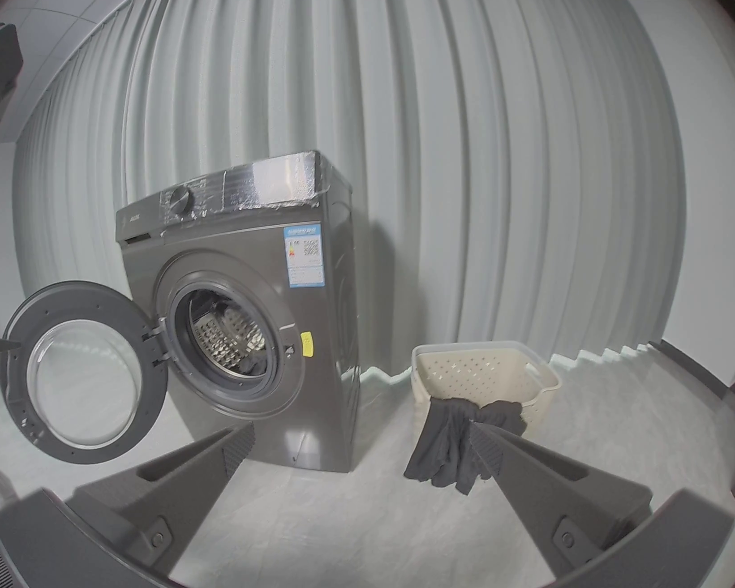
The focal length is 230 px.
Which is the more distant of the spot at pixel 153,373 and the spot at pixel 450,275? the spot at pixel 450,275
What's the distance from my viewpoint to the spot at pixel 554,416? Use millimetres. approximately 743 mm
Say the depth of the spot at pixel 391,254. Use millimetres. approximately 938 mm
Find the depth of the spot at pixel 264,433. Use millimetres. approximately 565 mm
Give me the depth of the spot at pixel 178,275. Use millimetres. approximately 454 mm
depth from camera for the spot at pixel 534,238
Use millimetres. approximately 884 mm
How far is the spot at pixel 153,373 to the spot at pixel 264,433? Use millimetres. approximately 358 mm
